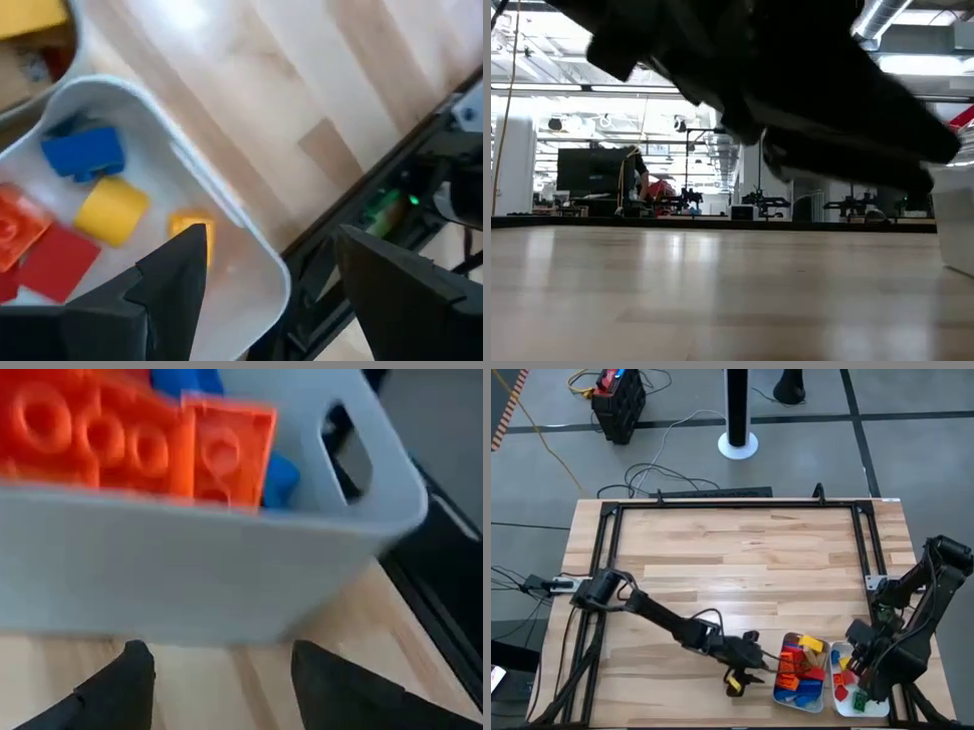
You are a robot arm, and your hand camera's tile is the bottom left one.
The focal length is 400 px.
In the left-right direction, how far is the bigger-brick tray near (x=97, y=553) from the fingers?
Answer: 1.4 inches left
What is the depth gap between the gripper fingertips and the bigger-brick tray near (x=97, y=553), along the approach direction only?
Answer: 0.4 inches
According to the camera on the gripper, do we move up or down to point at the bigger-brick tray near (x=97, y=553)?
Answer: Up
